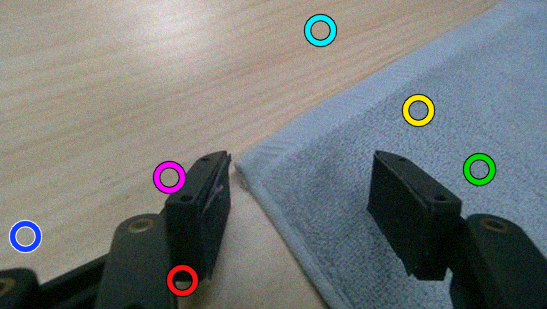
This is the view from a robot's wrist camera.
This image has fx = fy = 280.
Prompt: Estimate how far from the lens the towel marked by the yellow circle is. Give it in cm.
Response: 15.2 cm

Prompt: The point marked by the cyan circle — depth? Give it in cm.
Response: 17.2 cm

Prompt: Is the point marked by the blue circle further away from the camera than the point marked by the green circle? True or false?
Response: false

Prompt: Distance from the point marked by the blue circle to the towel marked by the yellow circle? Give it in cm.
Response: 18.1 cm

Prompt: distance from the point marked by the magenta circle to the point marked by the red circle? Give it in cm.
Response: 4.9 cm

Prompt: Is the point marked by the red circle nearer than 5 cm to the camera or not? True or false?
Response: false

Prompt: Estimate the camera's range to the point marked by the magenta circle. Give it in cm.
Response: 11.2 cm

